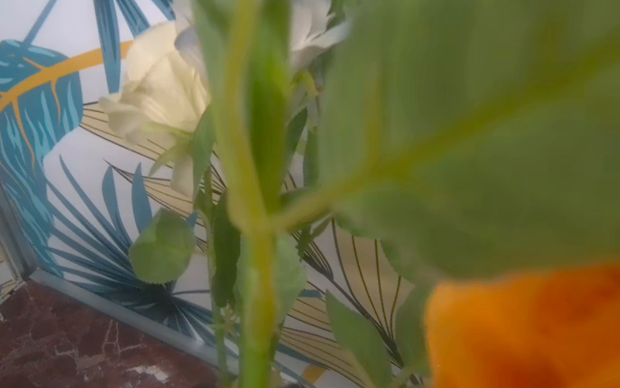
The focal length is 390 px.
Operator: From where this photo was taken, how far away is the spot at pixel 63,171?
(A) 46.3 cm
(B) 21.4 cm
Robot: A
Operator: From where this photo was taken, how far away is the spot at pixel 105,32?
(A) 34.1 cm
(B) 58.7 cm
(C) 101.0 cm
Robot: A
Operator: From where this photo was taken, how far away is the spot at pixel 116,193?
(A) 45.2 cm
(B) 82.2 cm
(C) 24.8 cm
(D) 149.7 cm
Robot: A
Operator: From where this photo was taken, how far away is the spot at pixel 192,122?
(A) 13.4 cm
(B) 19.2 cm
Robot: B
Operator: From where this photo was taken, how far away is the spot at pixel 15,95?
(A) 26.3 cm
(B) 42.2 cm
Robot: B
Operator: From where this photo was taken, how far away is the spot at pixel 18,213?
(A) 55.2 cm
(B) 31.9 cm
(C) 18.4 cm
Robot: A
